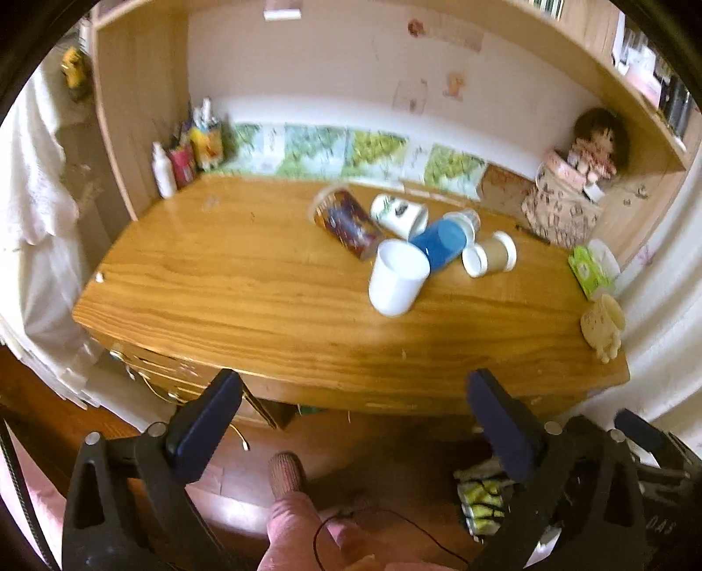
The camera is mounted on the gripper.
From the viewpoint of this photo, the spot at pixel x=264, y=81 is 46.5 cm away.
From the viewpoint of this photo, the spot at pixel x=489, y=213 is 60.9 cm away.
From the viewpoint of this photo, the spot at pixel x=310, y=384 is 30.4 cm away.
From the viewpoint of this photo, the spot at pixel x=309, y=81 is 47.2 cm away.
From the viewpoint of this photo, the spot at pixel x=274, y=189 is 53.7 cm away.
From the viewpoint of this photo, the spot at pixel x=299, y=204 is 51.0 cm away.
